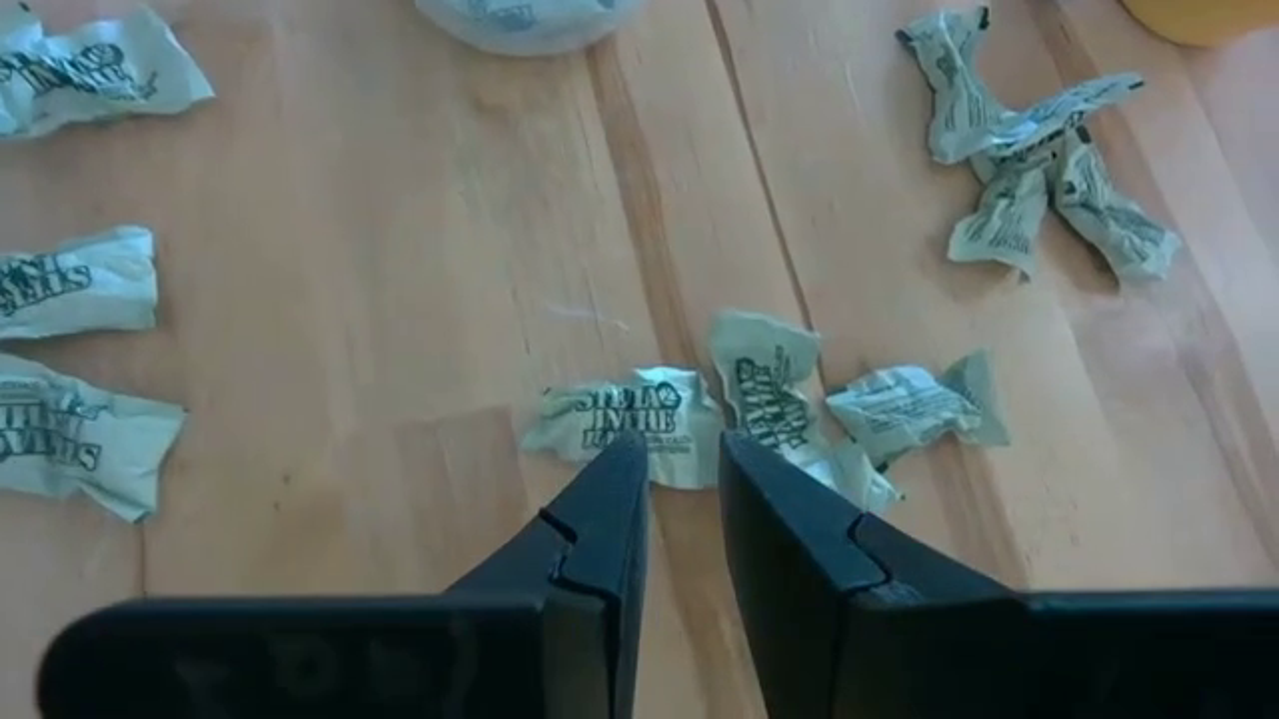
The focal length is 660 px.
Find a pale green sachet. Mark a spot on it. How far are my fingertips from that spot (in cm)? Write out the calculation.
Where the fingertips would meet: at (698, 468), depth: about 10.9 cm
Pale green sachet: at (86, 438), depth: about 14.6 cm
Ahead = object depth - fingertip depth = 14.6 - 10.9 = 3.7 cm
Right of the fingertips: about -13.4 cm
Down from the fingertips: about 0.0 cm
Straight-line distance = sqrt(ahead^2 + right^2 + down^2) = sqrt(3.7^2 + (-13.4)^2 + 0.0^2) = 13.9 cm
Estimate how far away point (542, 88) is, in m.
0.193
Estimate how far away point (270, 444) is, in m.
0.159
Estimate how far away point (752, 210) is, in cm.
19.5
